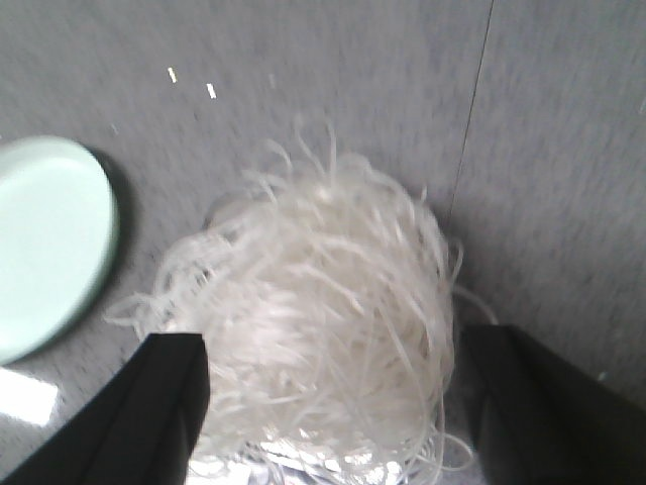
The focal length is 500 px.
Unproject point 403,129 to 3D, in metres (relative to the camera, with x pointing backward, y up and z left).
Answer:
(-0.344, 0.070, -0.058)

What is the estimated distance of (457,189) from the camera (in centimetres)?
31.8

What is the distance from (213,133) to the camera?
388 mm

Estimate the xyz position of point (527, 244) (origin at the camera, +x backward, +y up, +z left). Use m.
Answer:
(-0.295, -0.008, -0.122)

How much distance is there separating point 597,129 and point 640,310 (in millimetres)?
111

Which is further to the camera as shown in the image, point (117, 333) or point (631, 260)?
point (117, 333)

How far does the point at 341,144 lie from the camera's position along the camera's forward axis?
35.3cm

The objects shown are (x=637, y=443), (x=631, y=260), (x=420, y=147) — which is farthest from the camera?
(x=420, y=147)

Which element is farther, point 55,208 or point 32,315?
point 55,208

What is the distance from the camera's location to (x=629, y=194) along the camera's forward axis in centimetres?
28.9

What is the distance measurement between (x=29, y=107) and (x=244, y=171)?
0.788 ft

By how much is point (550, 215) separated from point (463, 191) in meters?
0.05

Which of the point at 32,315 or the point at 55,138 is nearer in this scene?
the point at 32,315

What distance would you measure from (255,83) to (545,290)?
260 millimetres

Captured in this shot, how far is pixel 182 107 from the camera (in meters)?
0.41

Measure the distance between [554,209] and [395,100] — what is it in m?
0.13

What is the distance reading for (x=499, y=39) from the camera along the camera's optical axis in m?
0.35

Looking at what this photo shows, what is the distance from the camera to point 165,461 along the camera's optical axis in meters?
0.07

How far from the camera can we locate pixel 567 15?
0.34 meters

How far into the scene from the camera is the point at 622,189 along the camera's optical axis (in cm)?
29.1

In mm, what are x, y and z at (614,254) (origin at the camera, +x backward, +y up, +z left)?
(-280, -13, -164)

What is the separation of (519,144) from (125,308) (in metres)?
0.29

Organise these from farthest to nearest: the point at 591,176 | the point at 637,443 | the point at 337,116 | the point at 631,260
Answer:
the point at 337,116, the point at 591,176, the point at 631,260, the point at 637,443
